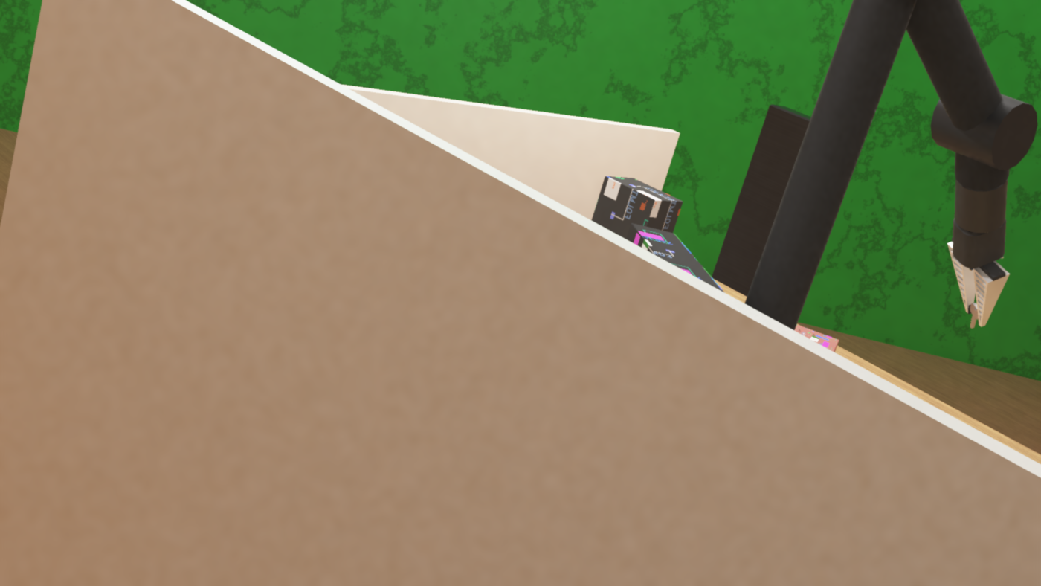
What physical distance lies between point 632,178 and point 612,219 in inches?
3.29

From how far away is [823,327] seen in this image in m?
5.172

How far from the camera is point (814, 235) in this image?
1516 millimetres

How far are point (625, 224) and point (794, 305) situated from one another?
0.553 meters

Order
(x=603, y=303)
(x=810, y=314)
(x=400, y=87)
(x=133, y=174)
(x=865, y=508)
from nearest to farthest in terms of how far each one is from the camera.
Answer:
1. (x=865, y=508)
2. (x=603, y=303)
3. (x=133, y=174)
4. (x=400, y=87)
5. (x=810, y=314)

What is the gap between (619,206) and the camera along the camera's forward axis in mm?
2070

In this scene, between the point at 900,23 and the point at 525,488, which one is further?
the point at 900,23

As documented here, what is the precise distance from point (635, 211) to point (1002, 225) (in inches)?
21.08

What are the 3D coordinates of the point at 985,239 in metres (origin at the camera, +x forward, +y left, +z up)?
(1.711, -0.555, 0.063)

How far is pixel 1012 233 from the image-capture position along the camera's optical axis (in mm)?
5138

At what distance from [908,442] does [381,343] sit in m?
0.462

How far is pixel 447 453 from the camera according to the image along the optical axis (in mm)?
1044

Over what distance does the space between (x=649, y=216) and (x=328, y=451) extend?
0.972 m

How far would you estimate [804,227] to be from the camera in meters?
1.513

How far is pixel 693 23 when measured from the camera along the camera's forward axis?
4763mm

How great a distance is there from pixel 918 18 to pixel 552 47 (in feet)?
10.834

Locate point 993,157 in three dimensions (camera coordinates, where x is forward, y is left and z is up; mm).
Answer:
(1589, -524, 150)

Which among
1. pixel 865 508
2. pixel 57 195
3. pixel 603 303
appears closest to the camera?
pixel 865 508

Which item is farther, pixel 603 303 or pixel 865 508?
pixel 603 303

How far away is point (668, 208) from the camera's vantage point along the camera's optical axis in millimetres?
2055

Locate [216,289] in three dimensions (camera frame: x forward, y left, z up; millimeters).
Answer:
(1280, 272, 3)

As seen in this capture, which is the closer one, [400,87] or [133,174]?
[133,174]

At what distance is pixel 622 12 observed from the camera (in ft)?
15.500
